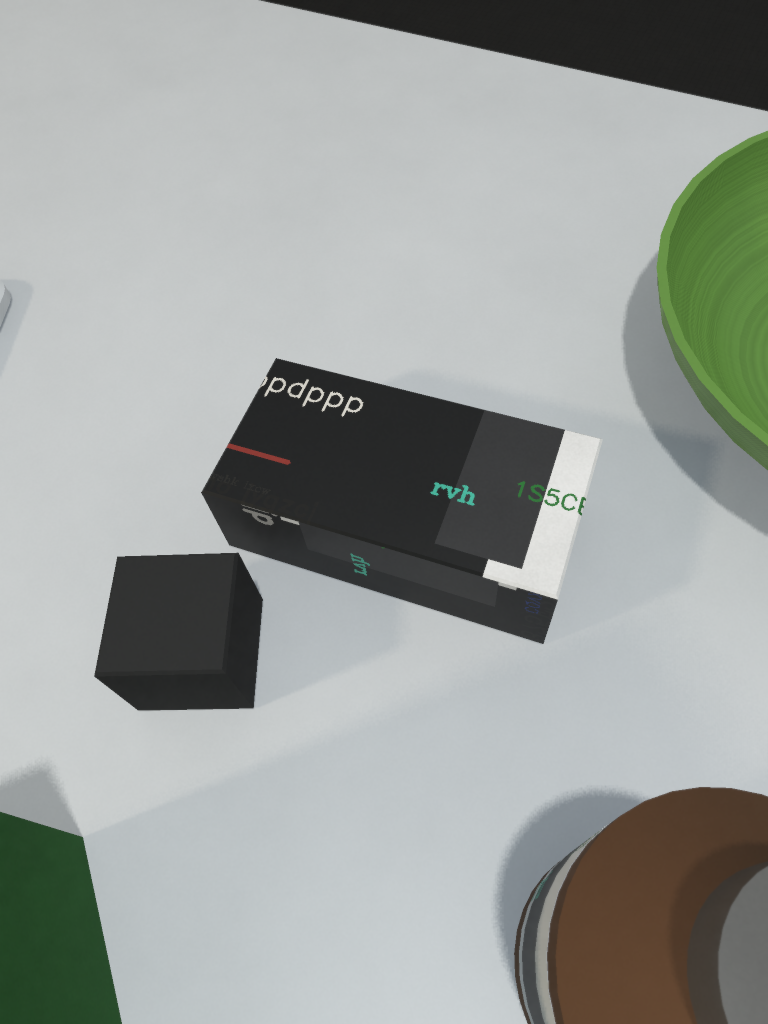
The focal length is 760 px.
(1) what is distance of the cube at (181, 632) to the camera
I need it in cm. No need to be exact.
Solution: ~20 cm.
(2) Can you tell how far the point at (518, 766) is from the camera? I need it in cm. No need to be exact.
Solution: ~21 cm.
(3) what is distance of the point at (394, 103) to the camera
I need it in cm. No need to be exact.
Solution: ~37 cm.
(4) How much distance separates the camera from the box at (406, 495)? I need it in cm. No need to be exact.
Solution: ~22 cm.
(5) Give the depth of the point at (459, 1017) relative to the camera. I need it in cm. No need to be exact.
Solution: ~18 cm.
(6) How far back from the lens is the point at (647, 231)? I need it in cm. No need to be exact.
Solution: ~31 cm.
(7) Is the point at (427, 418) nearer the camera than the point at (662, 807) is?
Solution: No.
